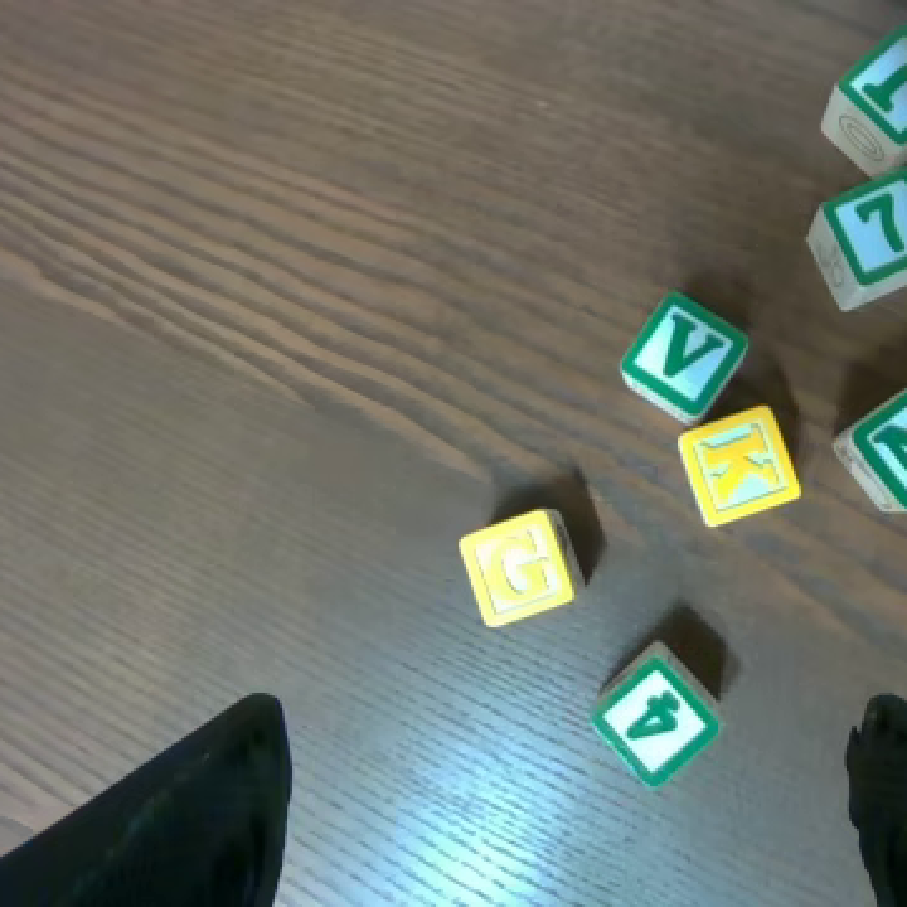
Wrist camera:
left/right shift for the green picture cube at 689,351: 4.0 cm right
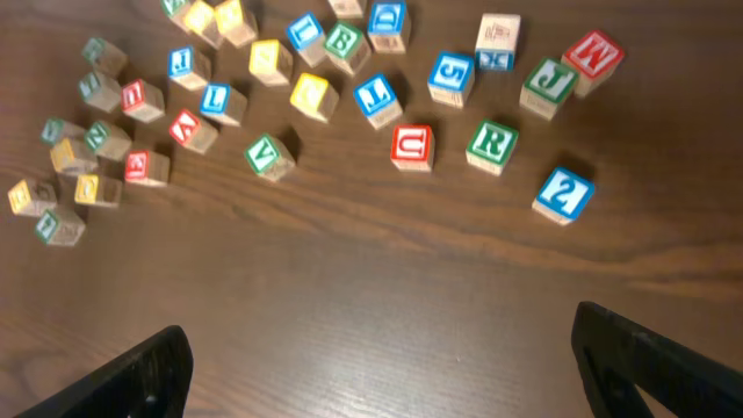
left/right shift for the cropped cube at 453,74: 6.7 cm right
